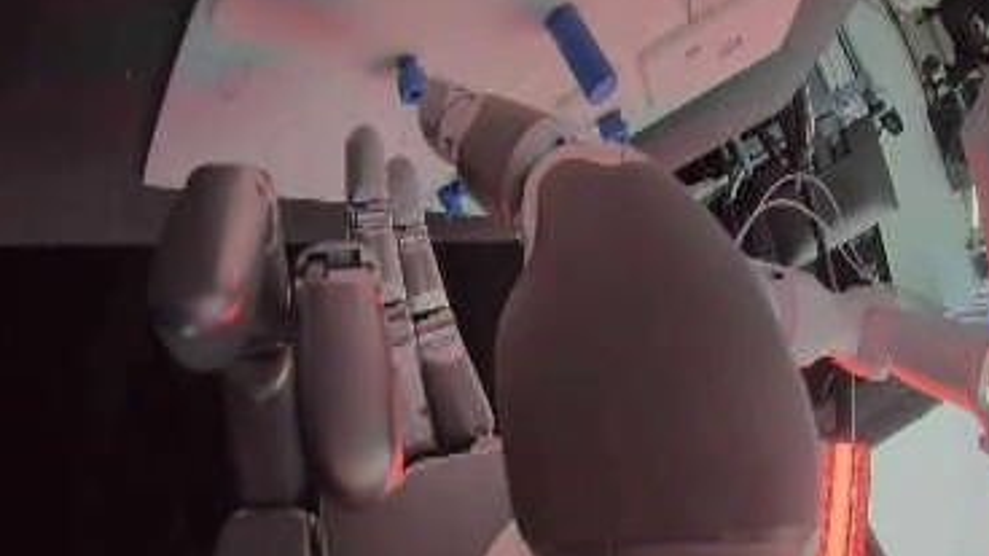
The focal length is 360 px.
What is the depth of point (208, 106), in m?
0.123
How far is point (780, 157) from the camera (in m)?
0.706
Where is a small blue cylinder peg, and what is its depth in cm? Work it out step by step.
Position in the image: (581, 52)
Opposite edges: (557, 6), (607, 98)
Size in the image = sqrt((607 - 557)**2 + (98 - 6)**2) = 105 px
Real size ~ 4.3 cm
Distance = focal length * real size / size in the image = 360 * 4.3 / 105 = 14.7 cm
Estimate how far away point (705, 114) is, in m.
0.436
